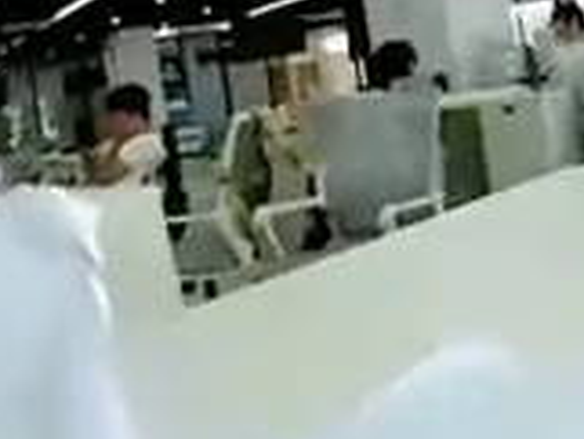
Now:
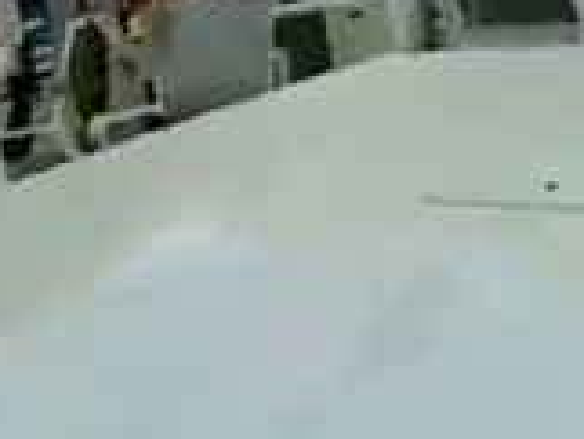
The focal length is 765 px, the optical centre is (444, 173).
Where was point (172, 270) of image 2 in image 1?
[447, 382]
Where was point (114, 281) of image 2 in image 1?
[394, 390]
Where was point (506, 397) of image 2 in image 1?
out of view
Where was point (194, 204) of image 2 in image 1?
[440, 320]
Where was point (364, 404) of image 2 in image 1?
out of view
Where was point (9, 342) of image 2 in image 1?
out of view
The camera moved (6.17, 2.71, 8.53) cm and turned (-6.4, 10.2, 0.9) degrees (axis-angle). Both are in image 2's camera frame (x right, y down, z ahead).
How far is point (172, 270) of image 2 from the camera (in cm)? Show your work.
Same point in image 1: (447, 382)
Lens distortion: too large to triangulate
Depth by eye ≈ 37.5 cm
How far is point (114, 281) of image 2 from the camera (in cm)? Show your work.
Same point in image 1: (394, 390)
Lens distortion: too large to triangulate
Depth by eye ≈ 37.2 cm
